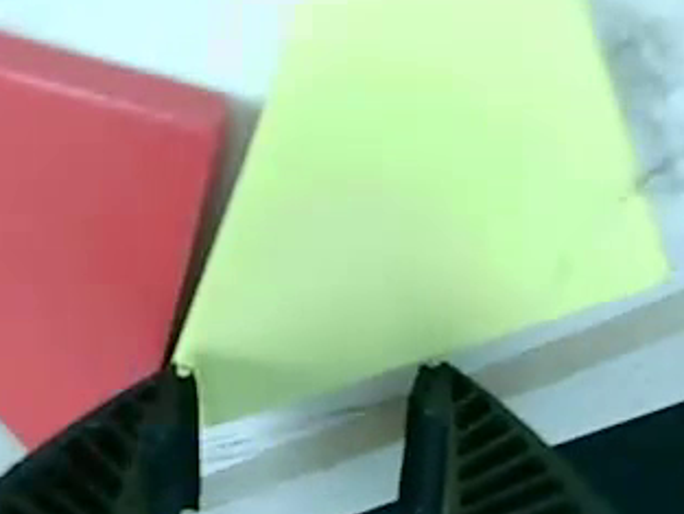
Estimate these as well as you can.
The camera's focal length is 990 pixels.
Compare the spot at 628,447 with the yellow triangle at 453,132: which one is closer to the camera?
The yellow triangle at 453,132
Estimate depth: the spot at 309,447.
13.6 cm
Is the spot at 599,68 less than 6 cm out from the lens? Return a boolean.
False
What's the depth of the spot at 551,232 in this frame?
11.6 cm
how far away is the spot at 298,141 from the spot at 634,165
3.7 cm
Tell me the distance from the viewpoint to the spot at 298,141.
11.0 cm
